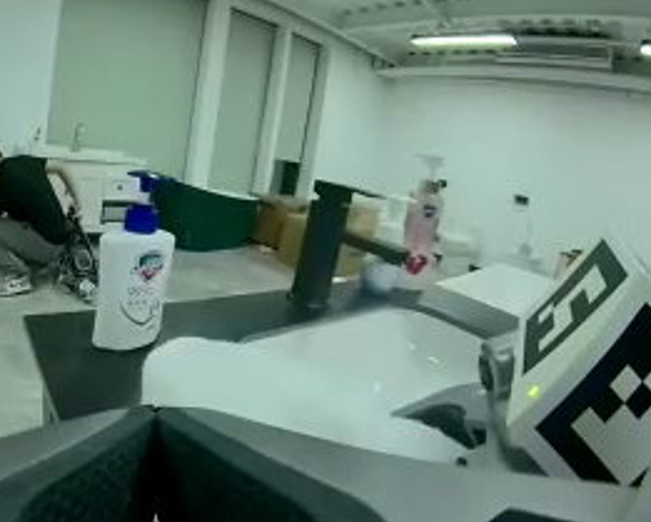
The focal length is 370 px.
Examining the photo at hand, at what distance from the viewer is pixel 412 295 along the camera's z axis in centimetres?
75.3

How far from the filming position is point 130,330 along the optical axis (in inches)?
12.19

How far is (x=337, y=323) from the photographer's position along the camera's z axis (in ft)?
1.794

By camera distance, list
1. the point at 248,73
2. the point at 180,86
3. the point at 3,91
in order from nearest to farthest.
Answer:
the point at 3,91 → the point at 180,86 → the point at 248,73

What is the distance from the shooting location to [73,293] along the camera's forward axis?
183.5 cm

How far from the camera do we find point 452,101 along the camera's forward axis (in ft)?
17.475

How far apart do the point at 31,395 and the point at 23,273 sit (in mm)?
1041

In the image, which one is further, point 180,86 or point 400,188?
point 400,188

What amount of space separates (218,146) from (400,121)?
9.976 ft

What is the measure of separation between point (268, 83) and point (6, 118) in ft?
9.847

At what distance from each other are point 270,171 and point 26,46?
303.5cm

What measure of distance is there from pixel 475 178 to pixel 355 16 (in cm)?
254.8

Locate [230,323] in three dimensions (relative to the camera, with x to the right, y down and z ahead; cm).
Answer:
(-10.7, 7.5, 44.3)

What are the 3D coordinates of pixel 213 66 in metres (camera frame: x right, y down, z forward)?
(-1.009, -1.994, 3.477)

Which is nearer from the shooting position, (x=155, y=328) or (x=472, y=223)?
(x=155, y=328)

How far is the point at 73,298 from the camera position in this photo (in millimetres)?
1787

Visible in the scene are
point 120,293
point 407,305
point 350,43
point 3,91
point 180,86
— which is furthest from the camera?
point 350,43

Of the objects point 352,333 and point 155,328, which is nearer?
point 155,328

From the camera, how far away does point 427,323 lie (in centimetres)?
65.2

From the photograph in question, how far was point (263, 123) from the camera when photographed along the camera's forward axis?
437.5 cm

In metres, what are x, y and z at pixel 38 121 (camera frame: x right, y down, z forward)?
(-2.196, -1.147, 2.280)

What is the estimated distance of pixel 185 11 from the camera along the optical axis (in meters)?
3.163

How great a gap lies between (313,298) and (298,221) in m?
3.071
